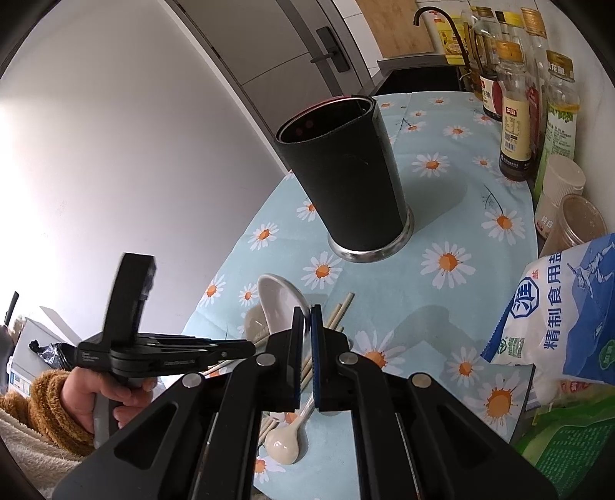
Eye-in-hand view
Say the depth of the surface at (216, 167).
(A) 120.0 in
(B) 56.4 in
B
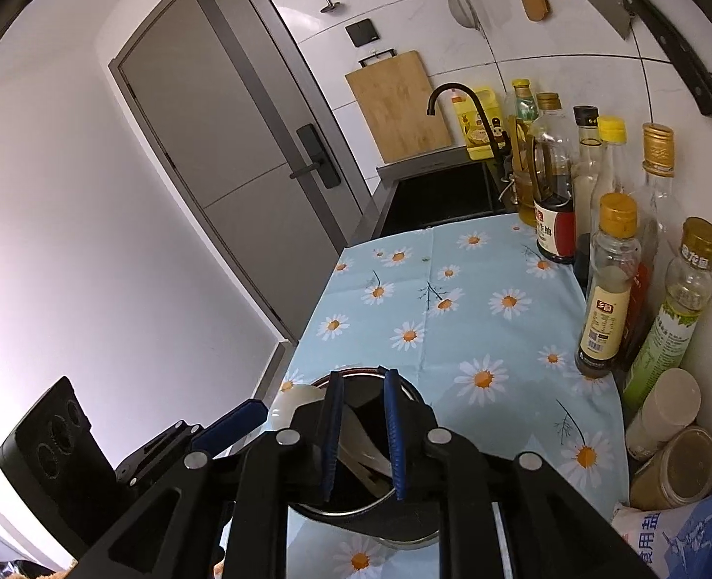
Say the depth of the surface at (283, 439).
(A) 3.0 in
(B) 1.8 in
A
